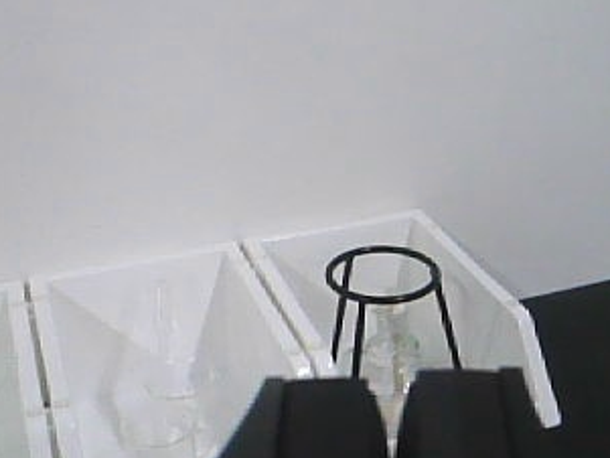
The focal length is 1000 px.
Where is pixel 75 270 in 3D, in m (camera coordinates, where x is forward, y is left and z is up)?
(0.763, 0.169, -0.031)

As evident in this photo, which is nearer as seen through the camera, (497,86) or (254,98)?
(254,98)

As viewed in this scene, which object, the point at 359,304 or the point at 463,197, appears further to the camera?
the point at 463,197

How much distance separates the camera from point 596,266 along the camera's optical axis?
3.071 feet

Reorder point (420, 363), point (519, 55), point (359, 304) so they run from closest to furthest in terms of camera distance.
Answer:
point (359, 304)
point (420, 363)
point (519, 55)

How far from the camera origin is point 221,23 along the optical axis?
2.359ft

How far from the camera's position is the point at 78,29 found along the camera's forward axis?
2.259ft

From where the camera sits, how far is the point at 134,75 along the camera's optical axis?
714 millimetres

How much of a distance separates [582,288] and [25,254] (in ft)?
1.648

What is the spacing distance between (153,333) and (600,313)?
397mm

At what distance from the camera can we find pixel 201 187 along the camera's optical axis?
0.768m

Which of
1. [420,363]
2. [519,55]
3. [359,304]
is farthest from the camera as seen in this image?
[519,55]

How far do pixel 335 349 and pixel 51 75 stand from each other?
27.0 cm

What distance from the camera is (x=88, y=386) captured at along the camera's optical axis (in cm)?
75.3

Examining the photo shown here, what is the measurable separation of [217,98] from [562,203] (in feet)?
1.118

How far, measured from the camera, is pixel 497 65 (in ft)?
2.650

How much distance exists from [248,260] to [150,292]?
0.078m

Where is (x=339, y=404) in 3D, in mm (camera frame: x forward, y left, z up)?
(109, -4, -19)

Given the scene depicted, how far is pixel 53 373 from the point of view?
637 millimetres

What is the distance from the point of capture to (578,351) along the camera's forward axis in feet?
2.743

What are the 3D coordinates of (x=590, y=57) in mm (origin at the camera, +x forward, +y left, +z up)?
(835, -244, 146)

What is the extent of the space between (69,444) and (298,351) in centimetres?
14.9
